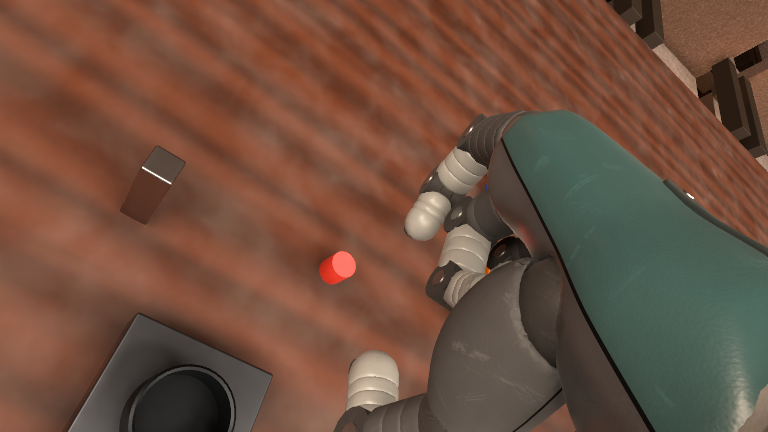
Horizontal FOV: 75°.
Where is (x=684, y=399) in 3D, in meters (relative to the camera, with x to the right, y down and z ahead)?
(0.039, 0.024, 0.066)

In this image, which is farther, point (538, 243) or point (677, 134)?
point (677, 134)

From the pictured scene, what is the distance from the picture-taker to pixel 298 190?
0.438 m

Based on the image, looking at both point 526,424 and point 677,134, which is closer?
point 526,424

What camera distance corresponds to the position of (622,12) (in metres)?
1.472

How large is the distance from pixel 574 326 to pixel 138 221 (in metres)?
0.334

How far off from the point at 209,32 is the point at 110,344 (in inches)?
10.80

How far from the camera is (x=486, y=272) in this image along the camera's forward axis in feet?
1.628

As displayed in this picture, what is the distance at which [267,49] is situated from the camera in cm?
47.5

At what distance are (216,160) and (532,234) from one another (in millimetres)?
342

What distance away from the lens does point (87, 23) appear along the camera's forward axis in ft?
1.253

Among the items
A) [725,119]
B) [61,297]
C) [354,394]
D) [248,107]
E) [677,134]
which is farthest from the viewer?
[725,119]

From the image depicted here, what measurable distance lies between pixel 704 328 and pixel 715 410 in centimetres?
1.1

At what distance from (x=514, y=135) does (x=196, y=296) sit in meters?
0.291

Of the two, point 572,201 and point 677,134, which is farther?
point 677,134

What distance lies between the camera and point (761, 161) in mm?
2098

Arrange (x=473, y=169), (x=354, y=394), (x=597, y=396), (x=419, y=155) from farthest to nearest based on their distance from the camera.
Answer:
1. (x=419, y=155)
2. (x=473, y=169)
3. (x=354, y=394)
4. (x=597, y=396)

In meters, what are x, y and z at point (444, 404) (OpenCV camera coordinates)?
(0.014, 0.042, 0.113)

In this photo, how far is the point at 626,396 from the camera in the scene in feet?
0.235

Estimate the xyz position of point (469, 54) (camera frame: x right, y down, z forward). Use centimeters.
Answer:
(11.4, -21.6, 67.3)

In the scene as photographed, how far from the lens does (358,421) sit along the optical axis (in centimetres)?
14.5

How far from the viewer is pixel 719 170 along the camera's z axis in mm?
1075

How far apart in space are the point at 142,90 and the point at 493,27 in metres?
0.523
